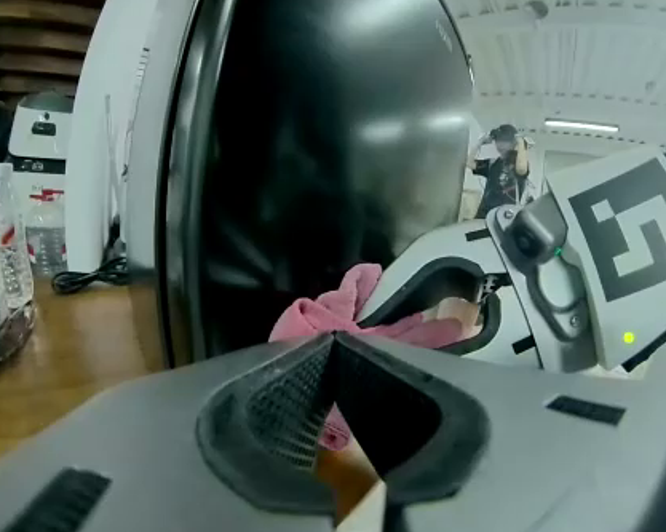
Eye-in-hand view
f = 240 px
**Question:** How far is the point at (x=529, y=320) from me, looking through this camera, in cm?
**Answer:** 10.7 cm

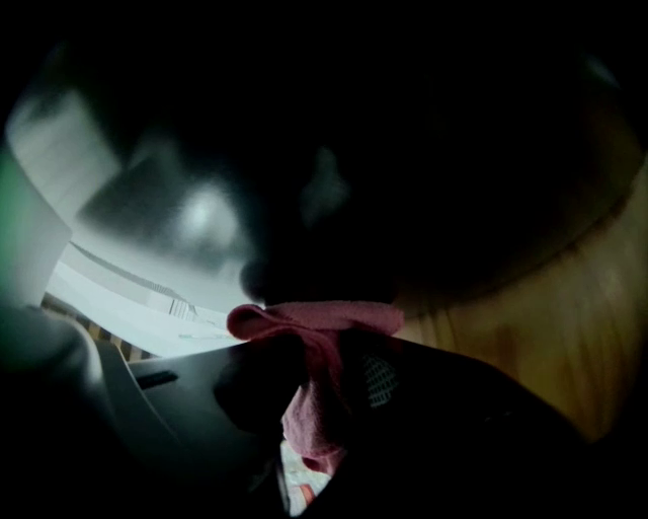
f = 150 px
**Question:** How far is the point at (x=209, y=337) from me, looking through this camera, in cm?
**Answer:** 80.4 cm

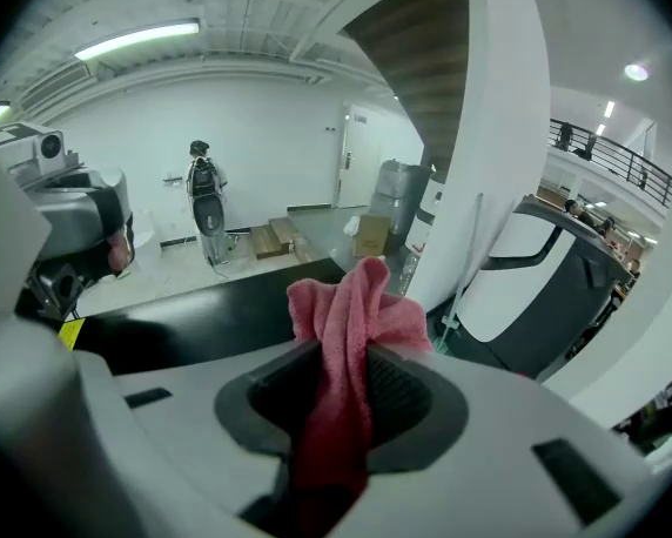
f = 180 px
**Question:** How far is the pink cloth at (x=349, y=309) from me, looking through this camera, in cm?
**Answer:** 11.2 cm

